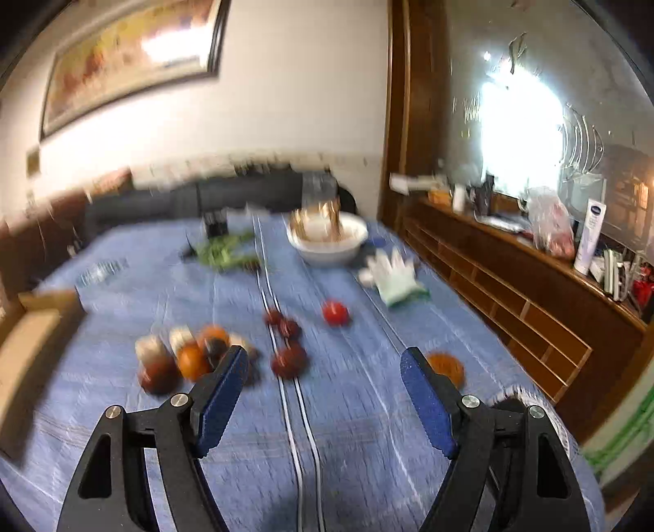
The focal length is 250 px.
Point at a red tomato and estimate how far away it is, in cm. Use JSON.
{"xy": [335, 313], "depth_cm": 30.4}
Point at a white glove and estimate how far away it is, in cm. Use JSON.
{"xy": [395, 272], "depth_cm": 40.3}
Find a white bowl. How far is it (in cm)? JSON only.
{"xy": [327, 241], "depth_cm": 45.1}
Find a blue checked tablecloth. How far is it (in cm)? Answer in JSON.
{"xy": [352, 409], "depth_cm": 20.3}
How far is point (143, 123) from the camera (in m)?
1.142
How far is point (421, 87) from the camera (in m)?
0.907
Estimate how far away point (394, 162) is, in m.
1.283
